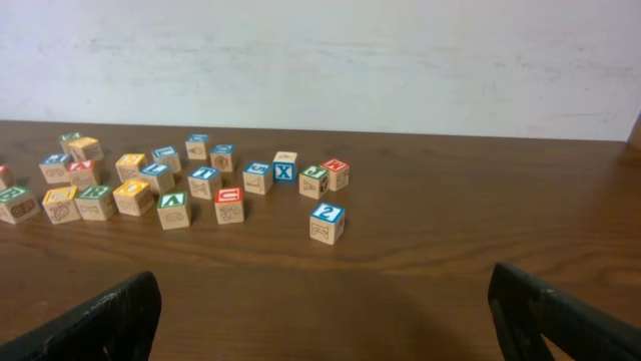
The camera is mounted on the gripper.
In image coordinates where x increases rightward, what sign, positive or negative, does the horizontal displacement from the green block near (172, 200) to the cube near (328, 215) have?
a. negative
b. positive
b. positive
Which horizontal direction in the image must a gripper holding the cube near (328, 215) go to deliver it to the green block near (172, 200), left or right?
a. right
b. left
b. left
